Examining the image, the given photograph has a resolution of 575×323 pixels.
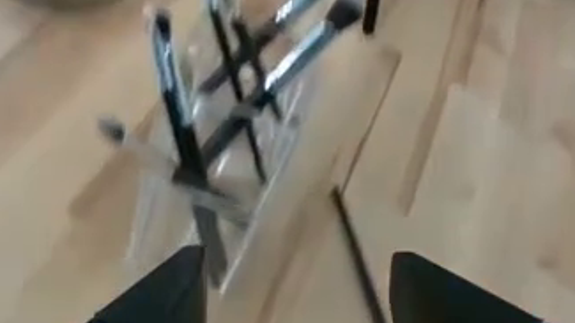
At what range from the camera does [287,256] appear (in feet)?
1.058

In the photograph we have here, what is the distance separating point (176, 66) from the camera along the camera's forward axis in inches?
10.13

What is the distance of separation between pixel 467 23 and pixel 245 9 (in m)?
0.213

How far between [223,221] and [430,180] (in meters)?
0.151

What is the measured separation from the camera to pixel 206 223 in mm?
278

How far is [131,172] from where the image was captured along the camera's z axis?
12.88 inches

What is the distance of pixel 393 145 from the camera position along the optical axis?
1.327 ft

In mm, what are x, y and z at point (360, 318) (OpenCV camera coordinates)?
(39, 85, 311)

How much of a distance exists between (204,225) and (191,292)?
19.4cm

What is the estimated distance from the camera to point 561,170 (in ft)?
1.447

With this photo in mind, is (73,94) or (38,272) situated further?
(73,94)

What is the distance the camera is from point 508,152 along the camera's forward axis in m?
0.435

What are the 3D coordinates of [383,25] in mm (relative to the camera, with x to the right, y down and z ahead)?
(80, -115, 492)

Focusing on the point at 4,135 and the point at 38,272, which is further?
the point at 4,135

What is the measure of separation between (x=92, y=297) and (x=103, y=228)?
4.0cm

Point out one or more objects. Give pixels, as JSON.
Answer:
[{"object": "holder", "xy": [236, 191]}]

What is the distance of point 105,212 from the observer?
30.6 cm

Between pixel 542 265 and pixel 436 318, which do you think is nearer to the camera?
pixel 436 318
